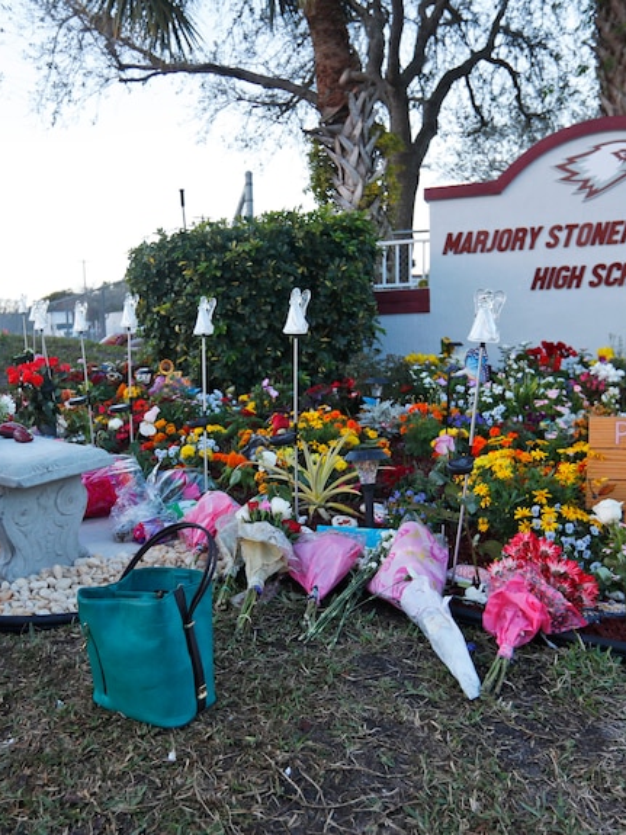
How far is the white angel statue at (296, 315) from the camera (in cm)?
352.0
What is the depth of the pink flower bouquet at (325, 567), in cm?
275.8
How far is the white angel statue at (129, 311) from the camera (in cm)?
484.4
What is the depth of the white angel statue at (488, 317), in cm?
277.3
